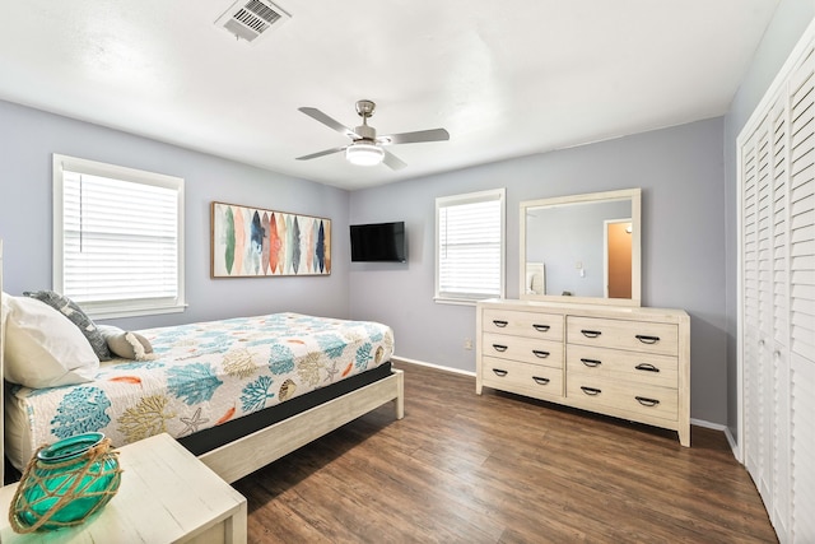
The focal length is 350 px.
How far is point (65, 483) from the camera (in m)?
0.901
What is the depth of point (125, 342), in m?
1.808
